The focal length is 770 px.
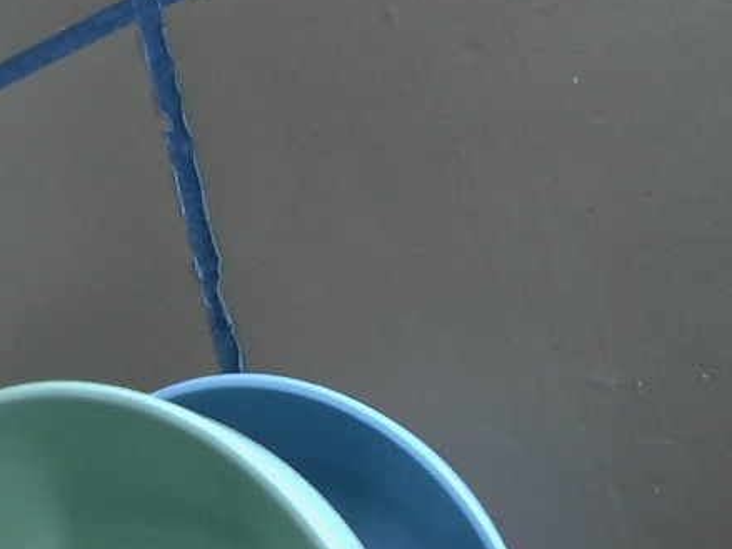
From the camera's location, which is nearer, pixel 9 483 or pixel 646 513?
pixel 9 483

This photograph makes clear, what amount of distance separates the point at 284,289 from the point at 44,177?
10.4 centimetres

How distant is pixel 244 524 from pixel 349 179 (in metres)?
0.107

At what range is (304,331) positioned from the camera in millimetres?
239

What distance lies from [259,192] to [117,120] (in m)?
0.062

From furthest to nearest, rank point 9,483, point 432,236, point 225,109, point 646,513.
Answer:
point 225,109 → point 432,236 → point 646,513 → point 9,483

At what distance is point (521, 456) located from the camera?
21.5 cm

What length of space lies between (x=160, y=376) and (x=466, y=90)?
133mm

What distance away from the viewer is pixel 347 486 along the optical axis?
217 millimetres

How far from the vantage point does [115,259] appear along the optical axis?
0.263m

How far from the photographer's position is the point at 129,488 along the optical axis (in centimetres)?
18.7

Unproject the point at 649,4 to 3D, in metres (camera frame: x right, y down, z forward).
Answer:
(0.078, -0.074, 0.216)

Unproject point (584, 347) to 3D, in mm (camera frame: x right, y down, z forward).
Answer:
(60, 20, 213)

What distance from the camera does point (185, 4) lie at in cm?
26.3

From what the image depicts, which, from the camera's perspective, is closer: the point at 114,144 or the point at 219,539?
the point at 219,539

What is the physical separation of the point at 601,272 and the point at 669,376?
1.28 inches

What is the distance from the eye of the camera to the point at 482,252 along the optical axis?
8.82 inches

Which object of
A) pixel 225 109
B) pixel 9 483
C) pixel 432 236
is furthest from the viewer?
pixel 225 109

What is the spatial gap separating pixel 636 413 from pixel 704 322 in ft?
0.097

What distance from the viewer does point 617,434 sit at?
208mm

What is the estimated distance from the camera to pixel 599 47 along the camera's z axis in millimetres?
219

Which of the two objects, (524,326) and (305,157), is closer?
(524,326)

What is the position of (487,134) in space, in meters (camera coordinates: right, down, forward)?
(0.035, -0.041, 0.226)
